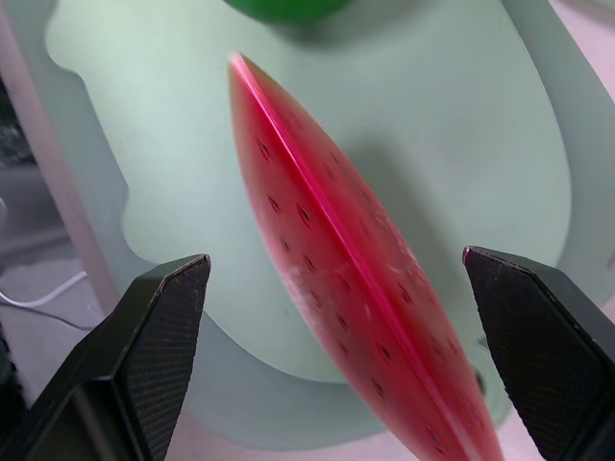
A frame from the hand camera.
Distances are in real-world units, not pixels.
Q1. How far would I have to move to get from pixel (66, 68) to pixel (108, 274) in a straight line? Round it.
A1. It's about 10 centimetres.

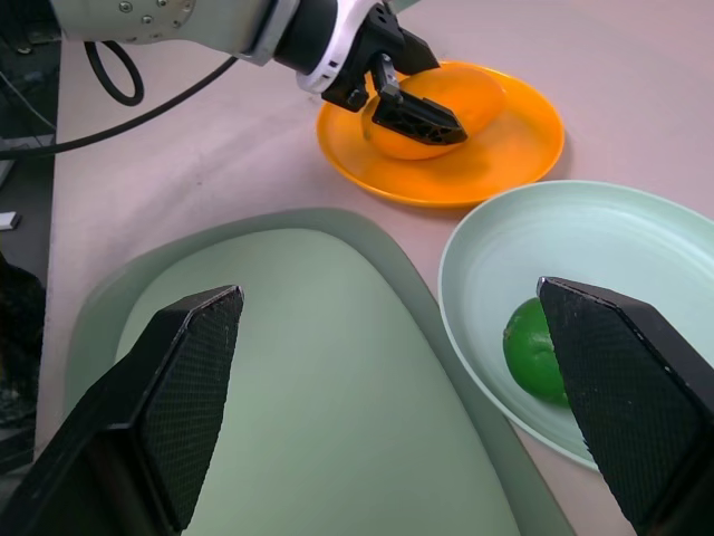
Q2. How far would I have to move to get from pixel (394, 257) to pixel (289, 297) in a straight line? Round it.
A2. It's about 7 centimetres.

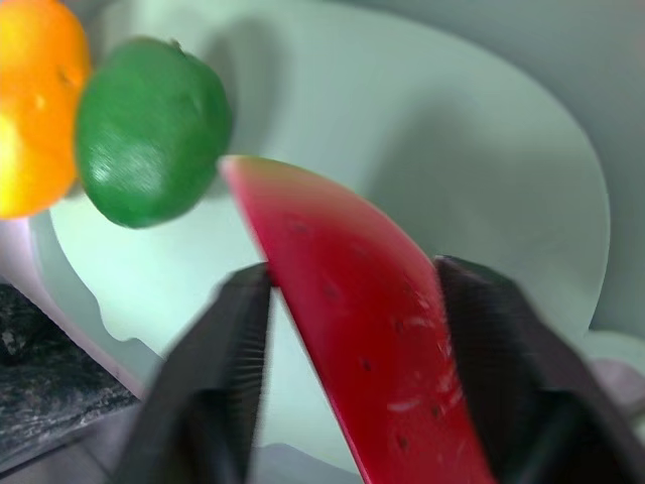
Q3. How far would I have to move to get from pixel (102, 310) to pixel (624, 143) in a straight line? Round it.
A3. It's about 25 centimetres.

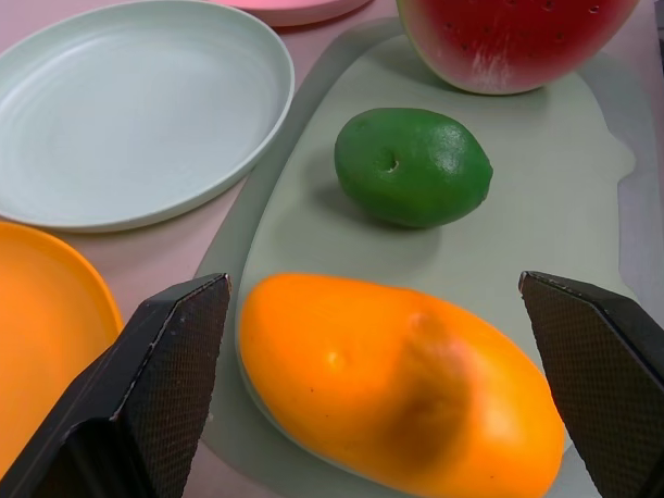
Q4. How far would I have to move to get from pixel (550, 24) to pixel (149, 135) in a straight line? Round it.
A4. It's about 22 centimetres.

